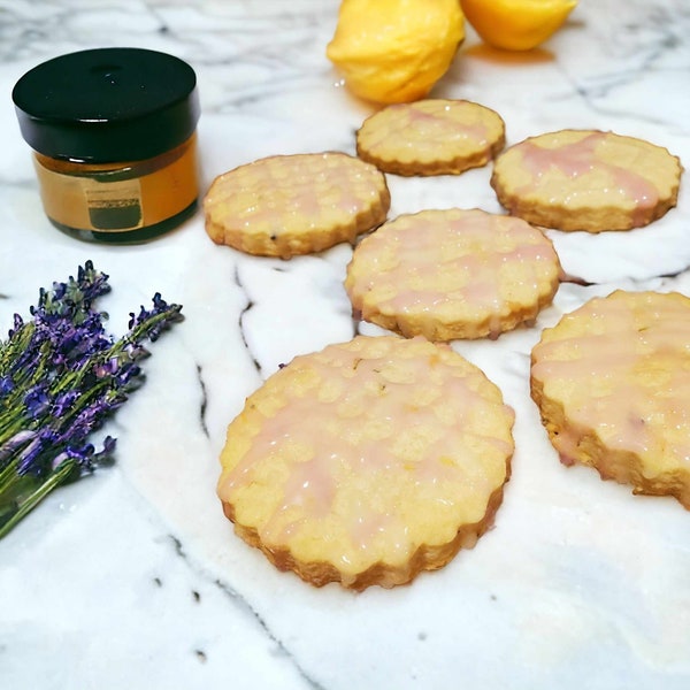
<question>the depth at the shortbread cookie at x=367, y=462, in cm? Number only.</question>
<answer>33.5</answer>
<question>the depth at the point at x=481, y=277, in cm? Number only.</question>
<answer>38.9</answer>
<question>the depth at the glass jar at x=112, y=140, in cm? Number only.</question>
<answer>39.0</answer>
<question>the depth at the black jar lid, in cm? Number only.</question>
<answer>39.6</answer>
